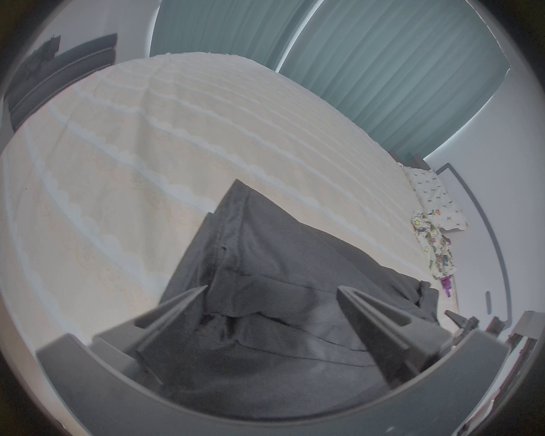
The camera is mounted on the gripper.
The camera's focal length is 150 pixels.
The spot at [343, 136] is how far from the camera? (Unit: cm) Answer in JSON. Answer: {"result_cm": 49}
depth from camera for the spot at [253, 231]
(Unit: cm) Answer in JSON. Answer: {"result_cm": 13}
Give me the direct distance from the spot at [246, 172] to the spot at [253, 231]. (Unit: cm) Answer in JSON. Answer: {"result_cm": 8}
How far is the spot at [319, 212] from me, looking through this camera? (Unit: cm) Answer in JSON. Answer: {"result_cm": 20}
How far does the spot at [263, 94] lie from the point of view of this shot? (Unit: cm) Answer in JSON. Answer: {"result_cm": 36}
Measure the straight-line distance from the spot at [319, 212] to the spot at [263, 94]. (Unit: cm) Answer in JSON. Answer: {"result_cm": 41}
